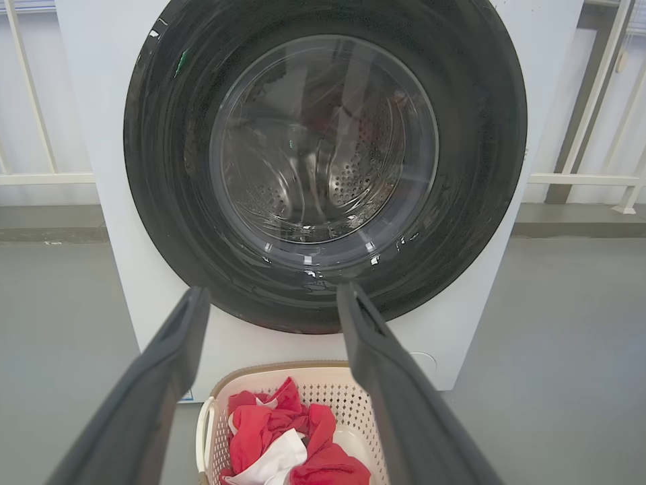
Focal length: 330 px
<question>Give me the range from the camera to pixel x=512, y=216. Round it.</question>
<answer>approx. 0.51 m</answer>
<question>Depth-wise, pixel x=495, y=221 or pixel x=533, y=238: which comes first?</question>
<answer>pixel x=495, y=221</answer>
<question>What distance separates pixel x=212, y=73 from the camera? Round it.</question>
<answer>approx. 0.34 m</answer>
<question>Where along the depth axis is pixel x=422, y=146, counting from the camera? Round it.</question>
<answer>approx. 0.45 m</answer>
